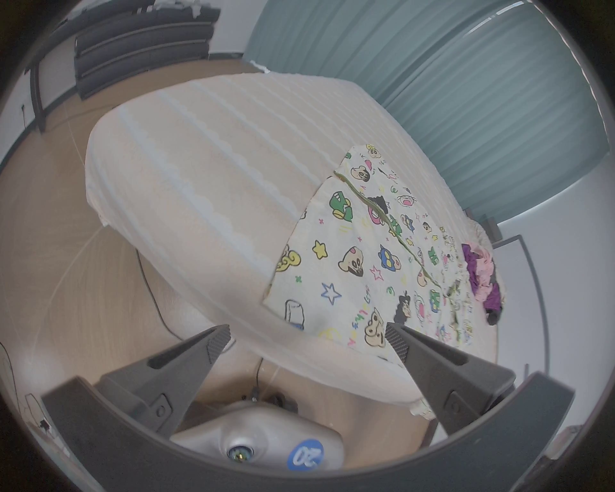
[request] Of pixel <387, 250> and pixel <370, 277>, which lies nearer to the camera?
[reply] Pixel <370, 277>
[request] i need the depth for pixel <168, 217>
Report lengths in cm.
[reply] 13.3 centimeters
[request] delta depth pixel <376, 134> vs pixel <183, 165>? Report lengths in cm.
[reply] 35.7 centimeters
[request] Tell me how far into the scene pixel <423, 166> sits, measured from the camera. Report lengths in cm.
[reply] 73.3 centimeters
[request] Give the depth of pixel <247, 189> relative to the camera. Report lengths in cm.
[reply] 18.2 centimeters
